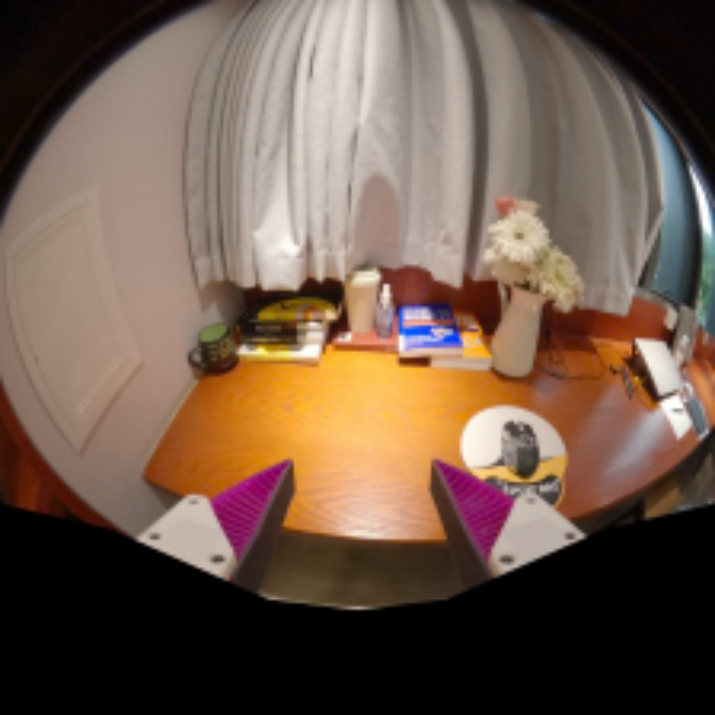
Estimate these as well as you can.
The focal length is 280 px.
Operator: I'd like the distance from the camera to point 556,438. A rough figure will do. Reply in plain English.
Robot: Roughly 44 centimetres from the viewpoint.
Operator: how far is point 202,355 from point 336,422 in real life
A rough figure will do. Reply in plain English.
Robot: Estimated: 36 centimetres.
Operator: From where this photo was taken, how far away is point 448,231? A rough figure will do. Reply in plain English.
Robot: Estimated at 51 centimetres.
